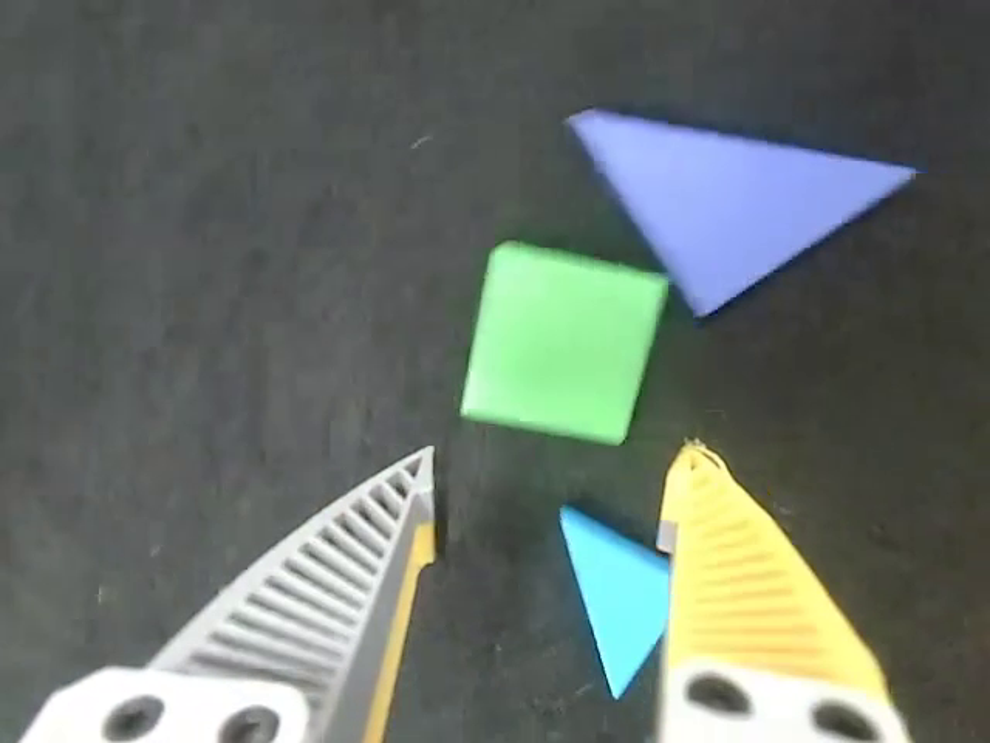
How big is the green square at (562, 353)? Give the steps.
Real size: about 3.5 cm
Edges: (547, 430), (581, 257)
Size in the image = sqrt((581 - 547)^2 + (430 - 257)^2) = 176 px
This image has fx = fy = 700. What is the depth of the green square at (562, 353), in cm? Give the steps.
Distance from the camera = focal length * real size / size in the image = 700 * 3.5 / 176 = 13.9 cm
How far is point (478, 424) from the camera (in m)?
0.152
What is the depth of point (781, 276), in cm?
14.3
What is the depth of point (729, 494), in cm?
11.2
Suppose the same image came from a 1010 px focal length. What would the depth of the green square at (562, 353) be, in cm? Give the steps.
Distance from the camera = focal length * real size / size in the image = 1010 * 3.5 / 176 = 20.1 cm
